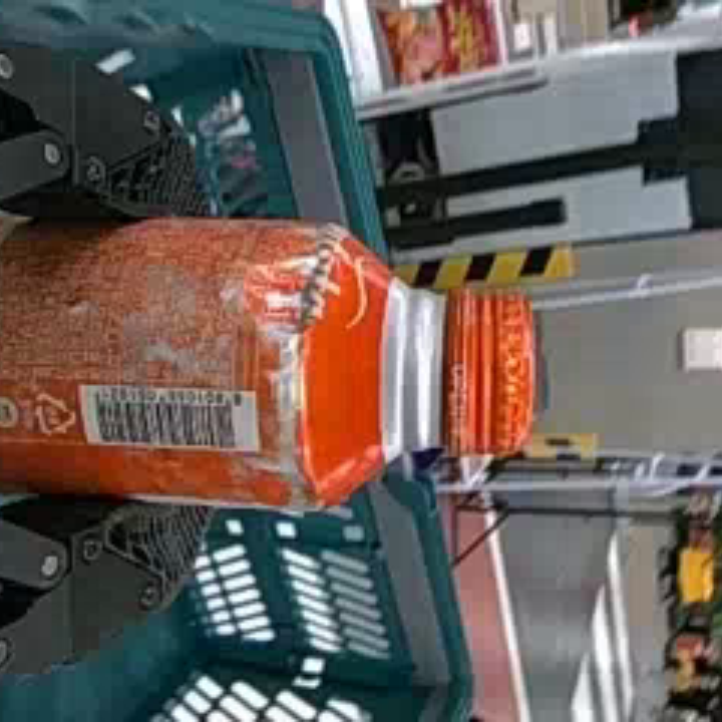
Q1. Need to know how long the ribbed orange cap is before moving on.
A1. approx. 3.8 cm

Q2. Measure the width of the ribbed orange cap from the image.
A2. approx. 2.1 cm

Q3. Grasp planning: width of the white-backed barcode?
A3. approx. 1.2 cm

